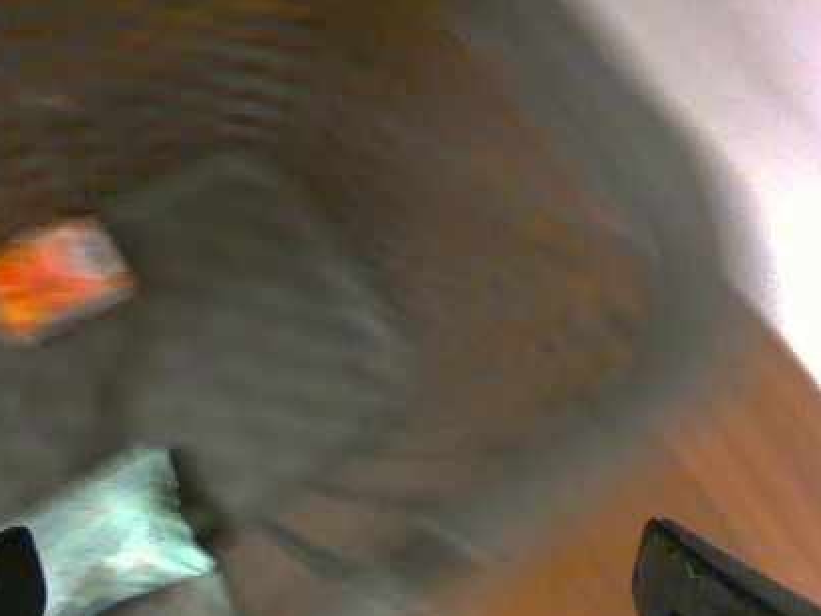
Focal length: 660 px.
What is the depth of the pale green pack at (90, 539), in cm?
38.5
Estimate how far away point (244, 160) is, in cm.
45.5
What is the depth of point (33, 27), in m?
0.284
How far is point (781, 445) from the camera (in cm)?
52.6
